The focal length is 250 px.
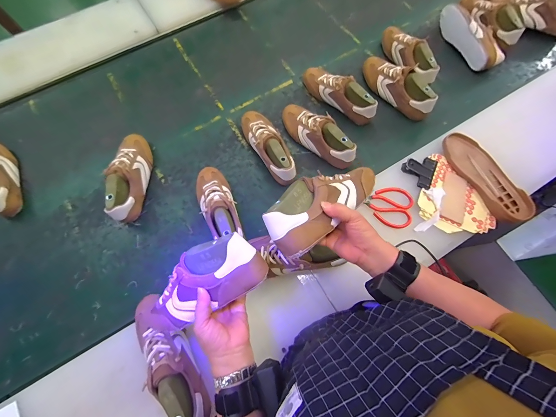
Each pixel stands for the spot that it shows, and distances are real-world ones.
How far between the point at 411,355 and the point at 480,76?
3.268 feet

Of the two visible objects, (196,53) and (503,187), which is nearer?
(503,187)

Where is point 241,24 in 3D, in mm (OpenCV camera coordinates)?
(-142, -709, 966)

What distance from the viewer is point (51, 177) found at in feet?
2.42

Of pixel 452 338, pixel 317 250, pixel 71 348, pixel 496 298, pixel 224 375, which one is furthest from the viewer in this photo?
pixel 496 298

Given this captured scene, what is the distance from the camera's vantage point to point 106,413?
50.6cm

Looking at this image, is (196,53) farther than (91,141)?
Yes

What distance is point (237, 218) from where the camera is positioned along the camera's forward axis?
625mm

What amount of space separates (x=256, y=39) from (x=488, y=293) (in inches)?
46.02

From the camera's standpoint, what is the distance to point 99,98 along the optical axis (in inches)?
32.65

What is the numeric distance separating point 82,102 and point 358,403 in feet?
3.50

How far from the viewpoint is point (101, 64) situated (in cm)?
88.1

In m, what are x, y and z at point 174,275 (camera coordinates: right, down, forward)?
(-0.161, 0.104, 0.388)

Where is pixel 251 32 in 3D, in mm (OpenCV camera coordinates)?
(-102, -665, 947)

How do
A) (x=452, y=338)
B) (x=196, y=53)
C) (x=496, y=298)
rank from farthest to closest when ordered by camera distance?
(x=196, y=53) > (x=496, y=298) > (x=452, y=338)

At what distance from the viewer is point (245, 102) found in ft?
2.68

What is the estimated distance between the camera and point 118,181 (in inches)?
24.75

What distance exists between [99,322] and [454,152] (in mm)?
976

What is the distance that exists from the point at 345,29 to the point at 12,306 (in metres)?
1.31

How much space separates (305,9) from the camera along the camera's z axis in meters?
0.96

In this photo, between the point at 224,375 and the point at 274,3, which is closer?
the point at 224,375

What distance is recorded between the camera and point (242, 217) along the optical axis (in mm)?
663

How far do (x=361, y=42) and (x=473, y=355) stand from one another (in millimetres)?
1030
